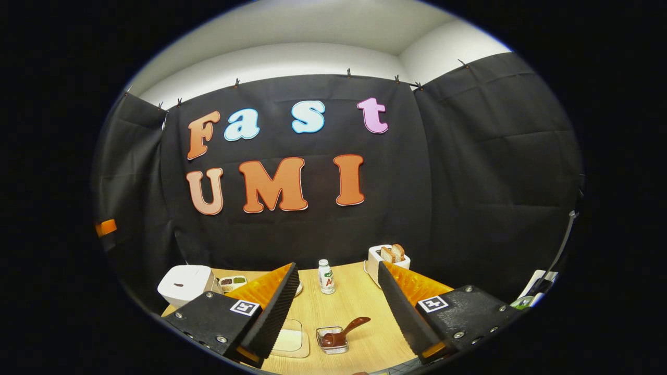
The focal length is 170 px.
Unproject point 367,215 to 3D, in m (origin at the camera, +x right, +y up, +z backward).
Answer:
(0.185, -0.161, -0.942)

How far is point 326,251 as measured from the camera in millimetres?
918

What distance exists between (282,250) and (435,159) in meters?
1.146

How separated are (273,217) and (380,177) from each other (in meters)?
0.658

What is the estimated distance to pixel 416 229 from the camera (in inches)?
38.82

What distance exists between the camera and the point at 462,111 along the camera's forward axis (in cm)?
64.5

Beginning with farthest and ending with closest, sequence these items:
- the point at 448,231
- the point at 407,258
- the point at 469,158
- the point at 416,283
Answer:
the point at 448,231 > the point at 469,158 > the point at 407,258 > the point at 416,283

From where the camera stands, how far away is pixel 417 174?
968 mm

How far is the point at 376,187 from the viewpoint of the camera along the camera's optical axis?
0.936 metres

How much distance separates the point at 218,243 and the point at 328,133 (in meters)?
1.035

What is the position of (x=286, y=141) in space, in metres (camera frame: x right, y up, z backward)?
(-0.264, 0.305, -0.839)

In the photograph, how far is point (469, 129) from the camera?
0.637 metres

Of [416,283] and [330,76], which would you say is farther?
[330,76]

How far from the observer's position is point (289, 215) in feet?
2.857

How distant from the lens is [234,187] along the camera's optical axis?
81.0 centimetres

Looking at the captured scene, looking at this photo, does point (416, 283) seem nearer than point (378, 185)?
Yes

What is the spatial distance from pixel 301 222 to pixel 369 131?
2.333ft

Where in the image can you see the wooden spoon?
(340, 337)
